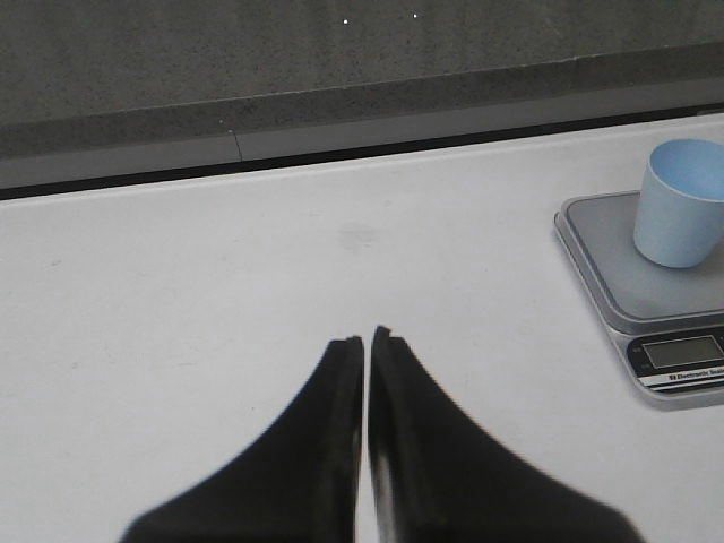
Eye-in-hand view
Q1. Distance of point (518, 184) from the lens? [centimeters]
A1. 59.6 centimeters.

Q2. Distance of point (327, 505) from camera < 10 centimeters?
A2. Yes.

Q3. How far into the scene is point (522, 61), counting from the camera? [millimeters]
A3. 588 millimeters.

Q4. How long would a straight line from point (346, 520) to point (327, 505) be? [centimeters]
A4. 1.9 centimeters.

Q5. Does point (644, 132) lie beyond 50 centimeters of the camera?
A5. Yes.

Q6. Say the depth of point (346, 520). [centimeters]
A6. 7.9 centimeters.

